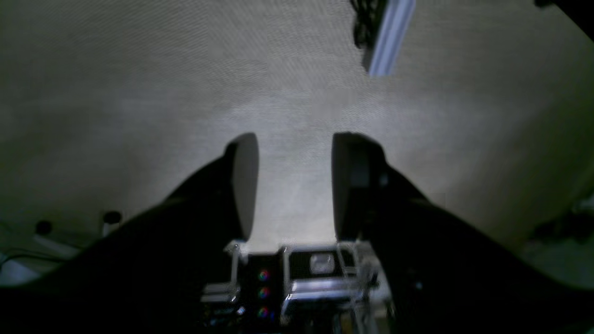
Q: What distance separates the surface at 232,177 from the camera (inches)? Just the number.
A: 3.6
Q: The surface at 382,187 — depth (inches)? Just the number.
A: 3.3
